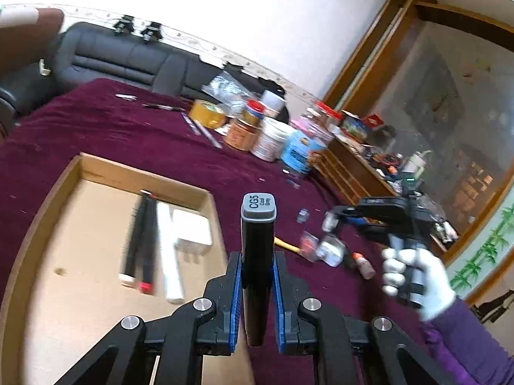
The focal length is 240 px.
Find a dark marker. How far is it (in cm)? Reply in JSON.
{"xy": [257, 247], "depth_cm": 9.4}
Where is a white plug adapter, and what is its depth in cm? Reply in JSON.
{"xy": [191, 228], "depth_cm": 28.1}
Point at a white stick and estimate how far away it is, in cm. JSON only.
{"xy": [167, 247], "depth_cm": 24.9}
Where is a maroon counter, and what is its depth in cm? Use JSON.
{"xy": [100, 125], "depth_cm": 37.1}
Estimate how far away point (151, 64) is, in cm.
117.1
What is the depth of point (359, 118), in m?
1.331
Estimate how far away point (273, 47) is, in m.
1.527
